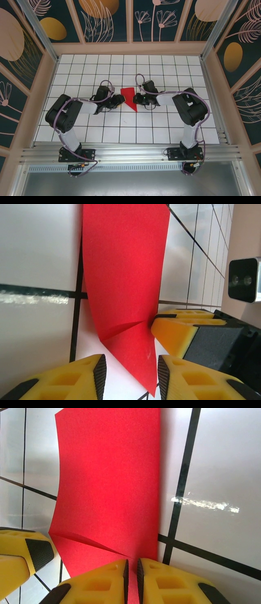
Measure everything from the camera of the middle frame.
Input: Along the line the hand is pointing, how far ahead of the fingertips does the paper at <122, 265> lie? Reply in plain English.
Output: The along-axis distance from the fingertips to the paper at <122, 265> works out to 0.048 m.
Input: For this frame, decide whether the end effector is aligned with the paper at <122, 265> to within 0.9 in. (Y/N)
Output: N.
